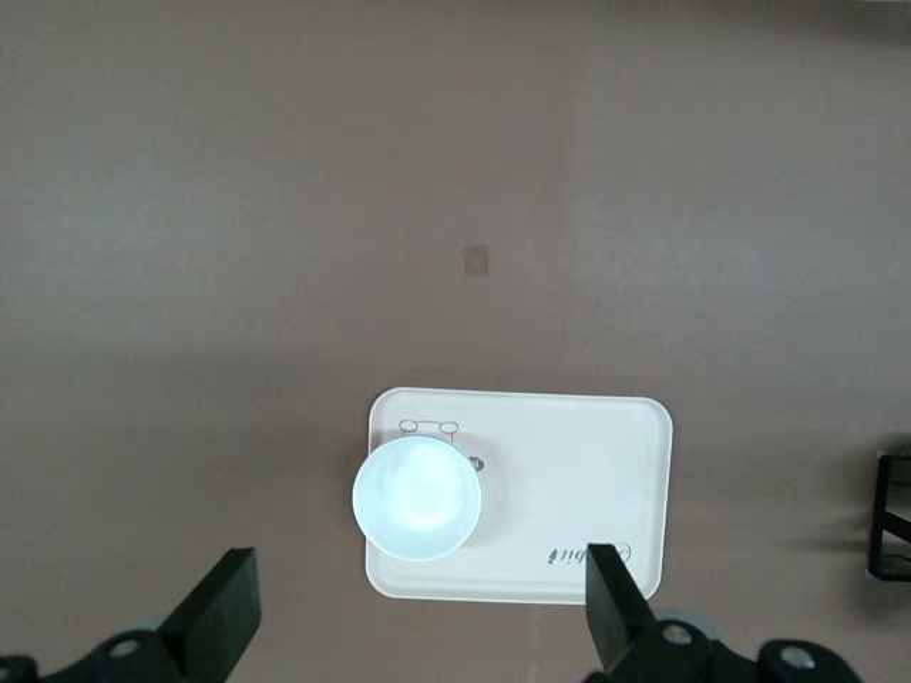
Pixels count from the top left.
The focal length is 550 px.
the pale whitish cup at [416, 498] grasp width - 118 millimetres.
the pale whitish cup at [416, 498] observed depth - 551 millimetres.
